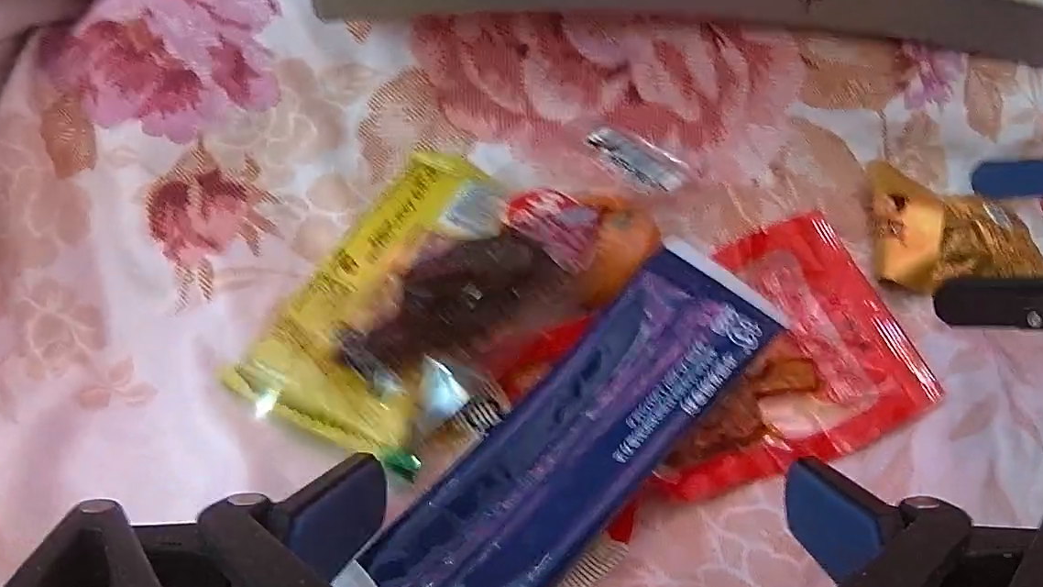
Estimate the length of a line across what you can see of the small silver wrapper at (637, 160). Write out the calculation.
Physical size ~ 3.7 cm
Endpoints: (593, 131), (679, 187)
Size in the image = sqrt((679 - 593)**2 + (187 - 131)**2) = 103 px
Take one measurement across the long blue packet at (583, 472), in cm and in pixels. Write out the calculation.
Physical size ~ 3.6 cm
Endpoints: (515, 405), (620, 509)
Size in the image = sqrt((620 - 515)**2 + (509 - 405)**2) = 148 px
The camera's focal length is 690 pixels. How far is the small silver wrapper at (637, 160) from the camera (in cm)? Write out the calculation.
Depth = focal length * physical size / size in the image = 690 * 3.7 / 103 = 24.8 cm
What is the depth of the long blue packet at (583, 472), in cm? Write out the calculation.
Depth = focal length * physical size / size in the image = 690 * 3.6 / 148 = 16.8 cm
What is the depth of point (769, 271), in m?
0.225
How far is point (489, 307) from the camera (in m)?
0.178
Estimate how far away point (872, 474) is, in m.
0.197
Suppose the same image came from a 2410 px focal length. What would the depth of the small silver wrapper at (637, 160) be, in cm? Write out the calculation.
Depth = focal length * physical size / size in the image = 2410 * 3.7 / 103 = 86.6 cm
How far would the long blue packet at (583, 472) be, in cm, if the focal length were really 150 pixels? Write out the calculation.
Depth = focal length * physical size / size in the image = 150 * 3.6 / 148 = 3.6 cm
